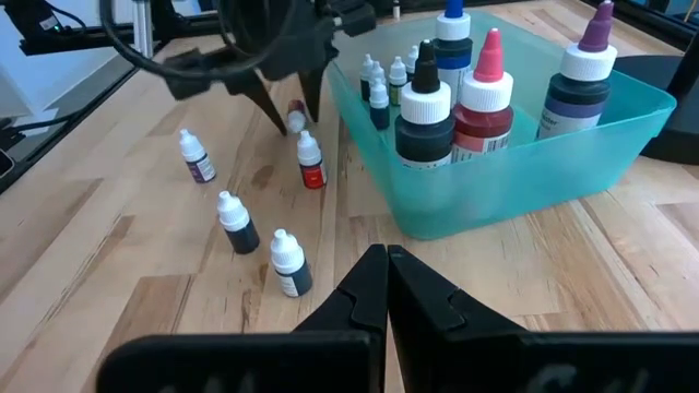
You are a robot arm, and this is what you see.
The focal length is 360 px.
### What's the minimum gripper opening that fits around the white cap at (287, 251), in cm?
1.8 cm.

### What's the camera's distance to the white cap at (287, 251), in cm?
19.6 cm.

### What's the straight distance from the teal bin at (452, 198) over to the red-filled bottle at (484, 114), in cm?
5.0 cm.

